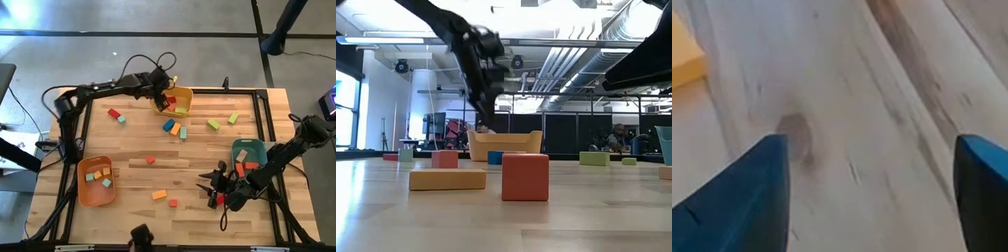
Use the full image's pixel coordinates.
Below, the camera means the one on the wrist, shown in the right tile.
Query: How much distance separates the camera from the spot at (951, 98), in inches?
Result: It's roughly 10.4 inches from the lens.
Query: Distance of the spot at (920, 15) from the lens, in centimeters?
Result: That's 30.1 centimeters.
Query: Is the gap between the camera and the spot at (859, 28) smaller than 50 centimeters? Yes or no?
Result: yes
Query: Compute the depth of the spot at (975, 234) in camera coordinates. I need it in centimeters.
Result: 9.6 centimeters.
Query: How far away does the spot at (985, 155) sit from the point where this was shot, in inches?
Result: The spot at (985, 155) sits about 3.8 inches away.
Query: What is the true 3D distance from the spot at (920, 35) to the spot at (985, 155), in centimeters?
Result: 20.4 centimeters
